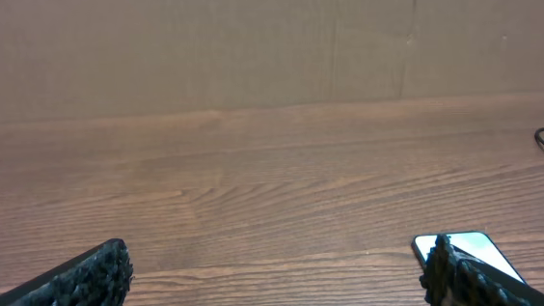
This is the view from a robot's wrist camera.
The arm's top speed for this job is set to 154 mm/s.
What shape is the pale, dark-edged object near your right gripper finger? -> Rectangular with rounded corners
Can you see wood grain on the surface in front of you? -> Yes, wood grain is visible
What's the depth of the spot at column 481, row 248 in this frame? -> 29 cm
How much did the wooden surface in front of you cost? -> Can't tell from the photo
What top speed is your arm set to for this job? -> My arm's top speed is set to 154 mm/s.
